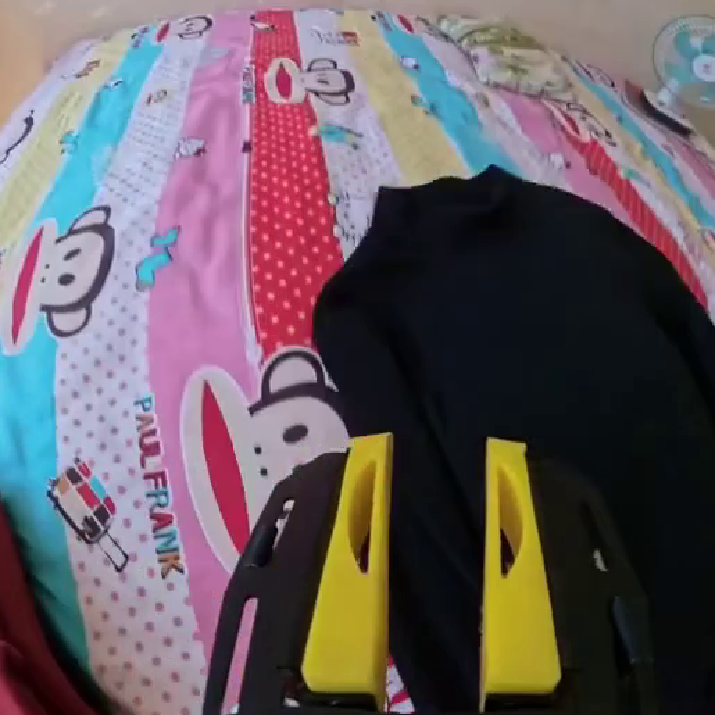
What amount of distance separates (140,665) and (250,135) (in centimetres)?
70.3

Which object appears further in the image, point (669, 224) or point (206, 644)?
point (669, 224)

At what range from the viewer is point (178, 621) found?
0.908 ft

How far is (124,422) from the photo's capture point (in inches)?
14.42

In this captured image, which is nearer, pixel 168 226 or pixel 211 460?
pixel 211 460

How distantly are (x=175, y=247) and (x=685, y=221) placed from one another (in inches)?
38.77

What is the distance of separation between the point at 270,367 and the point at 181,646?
0.272 m

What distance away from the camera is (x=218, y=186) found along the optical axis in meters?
0.526

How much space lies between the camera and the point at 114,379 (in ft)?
1.268

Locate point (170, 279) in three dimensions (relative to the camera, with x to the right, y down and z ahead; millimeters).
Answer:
(-221, -97, 446)

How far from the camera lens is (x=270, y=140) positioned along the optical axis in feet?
1.928

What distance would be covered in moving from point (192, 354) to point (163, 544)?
0.619 ft

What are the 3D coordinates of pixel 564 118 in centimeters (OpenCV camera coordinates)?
(46.6, -62.7, 81.2)

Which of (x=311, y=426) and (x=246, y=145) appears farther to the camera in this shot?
(x=246, y=145)

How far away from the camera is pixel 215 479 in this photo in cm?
34.3

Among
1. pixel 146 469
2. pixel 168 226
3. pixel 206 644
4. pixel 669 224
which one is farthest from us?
pixel 669 224

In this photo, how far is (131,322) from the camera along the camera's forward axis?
1.369ft

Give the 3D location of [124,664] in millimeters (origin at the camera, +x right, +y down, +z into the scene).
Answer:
(-224, 245, 246)

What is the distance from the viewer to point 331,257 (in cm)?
46.6

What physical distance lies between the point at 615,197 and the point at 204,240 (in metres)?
0.738

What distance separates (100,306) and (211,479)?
25.7 cm

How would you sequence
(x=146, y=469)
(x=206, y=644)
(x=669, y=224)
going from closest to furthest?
(x=206, y=644) → (x=146, y=469) → (x=669, y=224)

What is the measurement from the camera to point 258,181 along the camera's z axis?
0.534m
